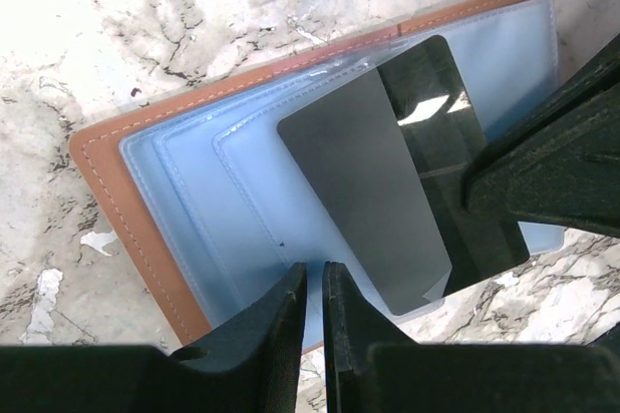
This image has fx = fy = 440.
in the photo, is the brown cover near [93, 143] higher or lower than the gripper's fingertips higher
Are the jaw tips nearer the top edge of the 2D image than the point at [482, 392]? yes
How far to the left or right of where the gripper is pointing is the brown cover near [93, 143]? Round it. left: 2 inches
